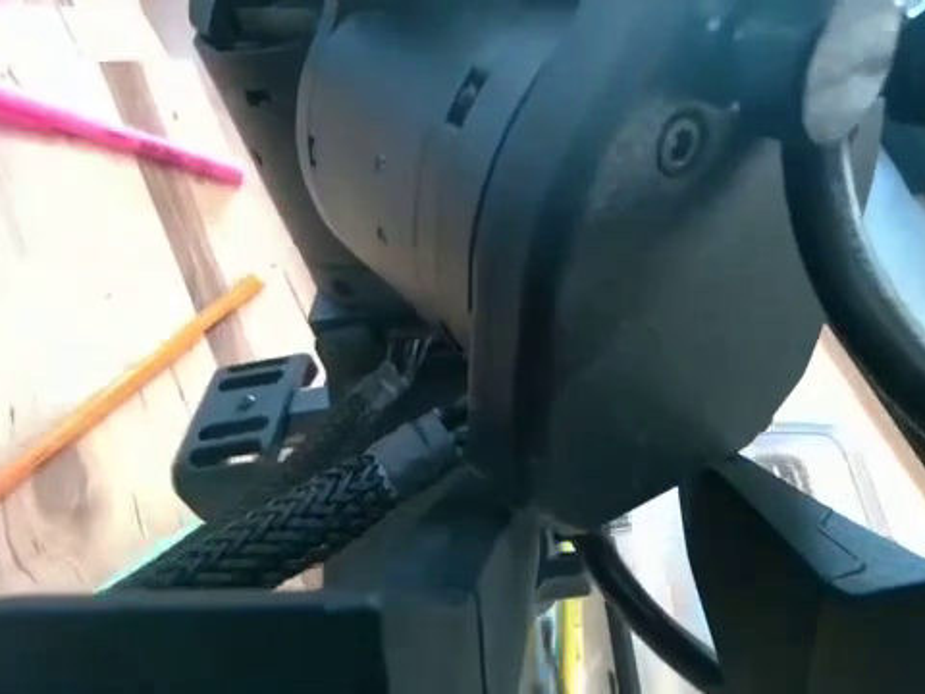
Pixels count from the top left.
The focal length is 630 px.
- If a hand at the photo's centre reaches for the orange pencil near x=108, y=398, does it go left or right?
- Left
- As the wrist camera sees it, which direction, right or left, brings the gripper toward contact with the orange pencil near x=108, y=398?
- Left
